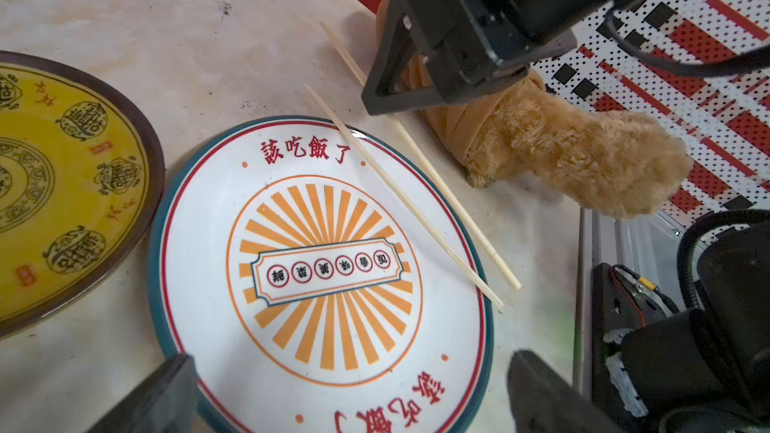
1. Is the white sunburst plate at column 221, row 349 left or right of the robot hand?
Left
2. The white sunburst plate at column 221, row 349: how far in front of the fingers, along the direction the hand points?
1.8 in
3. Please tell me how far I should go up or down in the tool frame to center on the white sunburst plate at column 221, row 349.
Down 2.1 in
